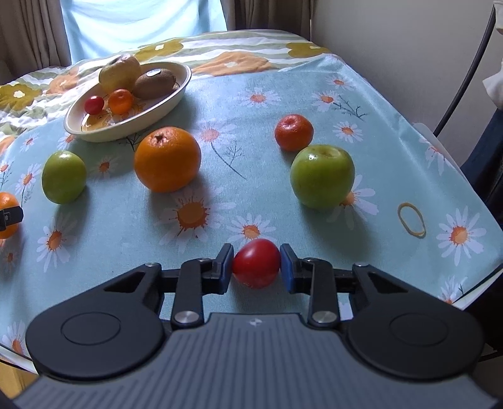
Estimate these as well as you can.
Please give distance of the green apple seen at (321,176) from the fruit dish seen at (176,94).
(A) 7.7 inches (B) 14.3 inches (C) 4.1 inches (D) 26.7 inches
(A)

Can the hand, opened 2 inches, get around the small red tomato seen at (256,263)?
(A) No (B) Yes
(B)

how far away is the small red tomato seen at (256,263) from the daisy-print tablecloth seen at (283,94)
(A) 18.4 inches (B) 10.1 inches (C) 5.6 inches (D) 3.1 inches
(B)

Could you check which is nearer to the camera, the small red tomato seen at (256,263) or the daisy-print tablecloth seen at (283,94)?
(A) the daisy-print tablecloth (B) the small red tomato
(B)

